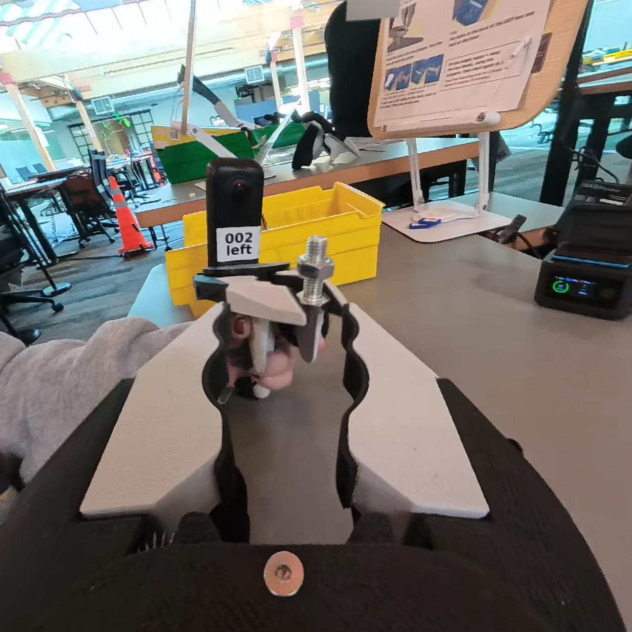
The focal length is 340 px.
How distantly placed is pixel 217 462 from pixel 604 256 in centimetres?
41.1

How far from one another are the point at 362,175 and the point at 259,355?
636mm

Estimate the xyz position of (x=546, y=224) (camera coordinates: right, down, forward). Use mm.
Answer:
(364, -144, 594)

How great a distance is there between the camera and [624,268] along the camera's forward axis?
332 mm

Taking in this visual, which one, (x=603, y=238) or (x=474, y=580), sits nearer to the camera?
(x=474, y=580)

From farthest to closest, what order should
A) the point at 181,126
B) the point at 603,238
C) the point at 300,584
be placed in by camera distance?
the point at 181,126
the point at 603,238
the point at 300,584

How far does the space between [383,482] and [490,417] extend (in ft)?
0.773

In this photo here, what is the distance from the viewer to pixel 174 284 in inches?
17.23

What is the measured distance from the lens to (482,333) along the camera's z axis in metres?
0.360

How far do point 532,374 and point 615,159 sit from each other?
4067mm

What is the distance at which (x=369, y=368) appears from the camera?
0.097 m

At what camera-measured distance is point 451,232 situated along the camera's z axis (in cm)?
61.5

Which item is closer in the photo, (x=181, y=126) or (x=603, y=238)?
(x=603, y=238)

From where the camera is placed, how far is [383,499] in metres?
0.066

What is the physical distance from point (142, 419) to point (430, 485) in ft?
0.210

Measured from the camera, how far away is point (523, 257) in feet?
1.640

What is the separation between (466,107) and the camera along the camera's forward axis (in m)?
0.564

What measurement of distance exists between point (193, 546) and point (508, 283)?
0.470m

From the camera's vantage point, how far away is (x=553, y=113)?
4568mm

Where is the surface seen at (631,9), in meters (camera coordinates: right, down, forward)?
(2.968, -2.896, 3.741)

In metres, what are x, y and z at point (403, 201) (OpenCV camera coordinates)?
(0.210, -0.283, 0.899)

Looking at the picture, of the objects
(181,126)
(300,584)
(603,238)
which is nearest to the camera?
(300,584)
